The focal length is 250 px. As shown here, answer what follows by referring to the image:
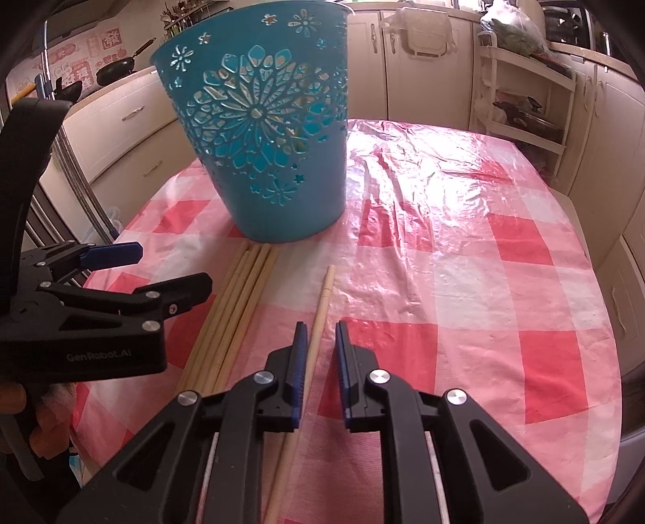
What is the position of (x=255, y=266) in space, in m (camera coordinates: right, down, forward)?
(-0.047, -0.002, 0.170)

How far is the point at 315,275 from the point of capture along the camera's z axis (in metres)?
0.160

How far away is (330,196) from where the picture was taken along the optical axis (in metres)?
0.171

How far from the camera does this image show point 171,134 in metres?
1.031

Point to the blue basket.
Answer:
(266, 133)

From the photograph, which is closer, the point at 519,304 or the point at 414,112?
the point at 519,304

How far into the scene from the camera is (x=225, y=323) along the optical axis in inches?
5.59

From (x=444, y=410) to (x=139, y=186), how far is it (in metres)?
1.382

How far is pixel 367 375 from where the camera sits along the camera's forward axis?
0.080 meters

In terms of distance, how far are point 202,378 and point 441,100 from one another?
115.4 centimetres

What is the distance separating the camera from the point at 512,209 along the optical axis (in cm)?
17.6

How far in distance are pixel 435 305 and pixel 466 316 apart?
0.066 ft

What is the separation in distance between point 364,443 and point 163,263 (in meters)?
0.206

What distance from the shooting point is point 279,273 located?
164mm

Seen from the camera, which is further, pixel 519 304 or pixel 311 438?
pixel 519 304

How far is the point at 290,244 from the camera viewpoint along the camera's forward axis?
18.2 cm

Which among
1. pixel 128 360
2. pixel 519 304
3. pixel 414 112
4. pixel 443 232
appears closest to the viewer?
pixel 128 360

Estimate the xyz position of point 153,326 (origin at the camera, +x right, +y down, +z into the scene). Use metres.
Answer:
(-0.061, 0.020, 0.073)
